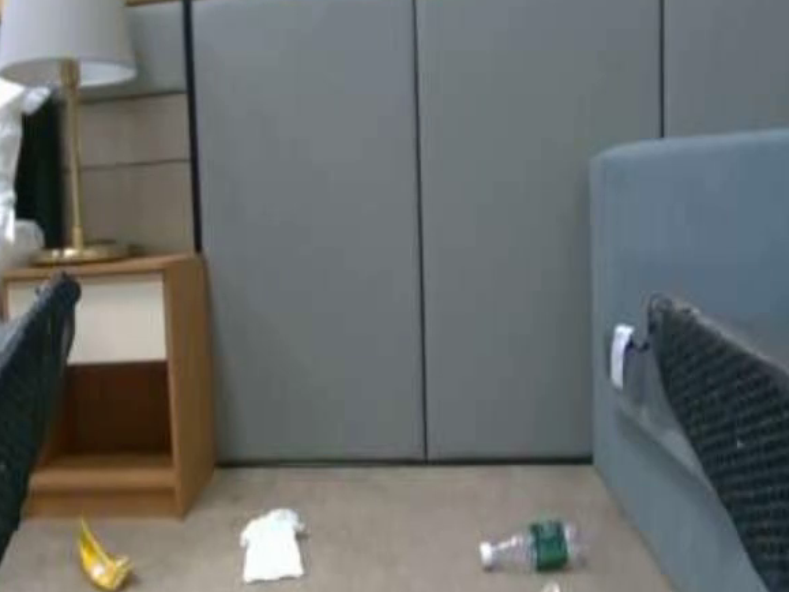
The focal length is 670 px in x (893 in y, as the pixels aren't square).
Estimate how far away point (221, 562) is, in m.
1.273
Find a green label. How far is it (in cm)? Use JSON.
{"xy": [551, 546], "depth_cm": 117.1}
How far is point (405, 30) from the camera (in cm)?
160.2
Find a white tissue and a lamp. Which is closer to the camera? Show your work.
White tissue: at (271, 546), depth ≈ 129.2 cm
Lamp: at (67, 10), depth ≈ 145.1 cm
Depths: 129.2 < 145.1
Answer: white tissue
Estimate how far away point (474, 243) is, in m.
1.626
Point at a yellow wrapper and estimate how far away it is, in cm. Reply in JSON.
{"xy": [104, 558], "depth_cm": 122.9}
